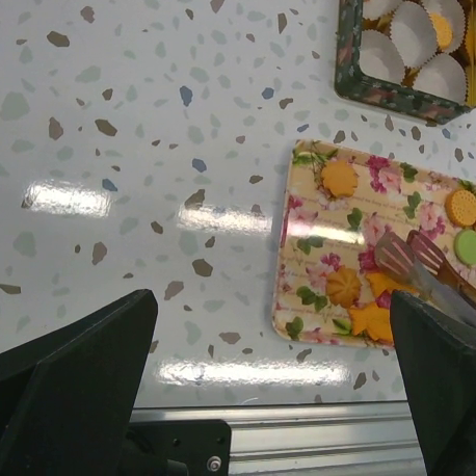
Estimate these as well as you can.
Input: What's the z-distance of the desk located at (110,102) from the camera? Reply in plain English.
Output: From the lens, the desk is about 38.3 cm away.
Input: the cookies broader than 8 cm
Reply YES or NO.
Output: NO.
Input: Guess how far the cookies is from the lens. Reply in plain English.
Output: The camera is separated from the cookies by 44.2 cm.
